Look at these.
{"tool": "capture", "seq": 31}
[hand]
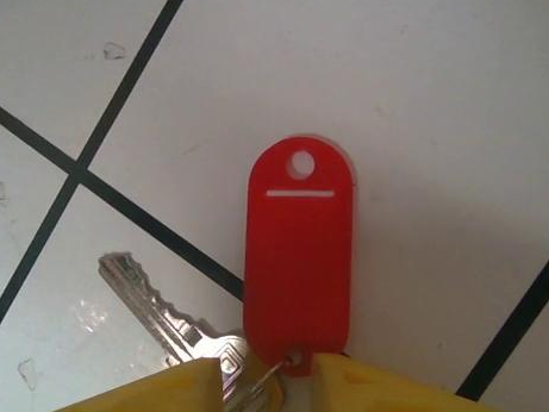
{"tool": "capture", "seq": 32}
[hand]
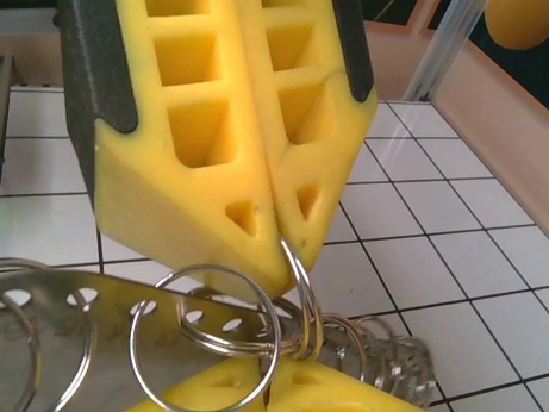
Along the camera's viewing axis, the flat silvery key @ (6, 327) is 8 cm out.
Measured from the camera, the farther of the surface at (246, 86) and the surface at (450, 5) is the surface at (450, 5).
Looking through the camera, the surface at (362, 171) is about 68 cm away.
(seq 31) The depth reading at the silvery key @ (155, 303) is 11 cm.
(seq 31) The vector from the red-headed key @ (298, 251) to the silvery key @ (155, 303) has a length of 4 cm.
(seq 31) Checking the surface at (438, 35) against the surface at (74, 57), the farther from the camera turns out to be the surface at (74, 57).
